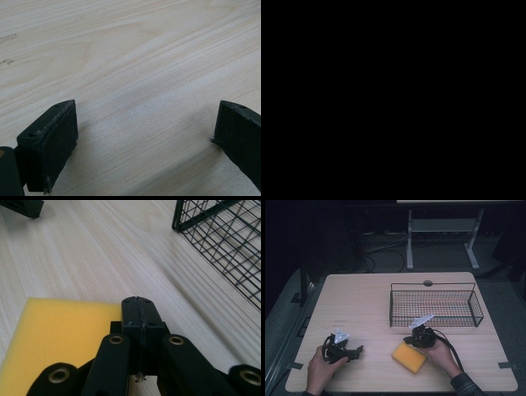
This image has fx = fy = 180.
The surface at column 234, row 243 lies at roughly 16.0 cm from the camera.
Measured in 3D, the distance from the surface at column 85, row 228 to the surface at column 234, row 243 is 14.2 cm.
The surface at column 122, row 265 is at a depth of 16.0 cm.
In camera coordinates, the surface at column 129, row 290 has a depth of 14.9 cm.
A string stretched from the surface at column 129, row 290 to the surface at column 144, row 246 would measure 4.8 cm.
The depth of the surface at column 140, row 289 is 14.9 cm.
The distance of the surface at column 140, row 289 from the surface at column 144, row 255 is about 3.5 cm.
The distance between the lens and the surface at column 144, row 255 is 16.3 cm.
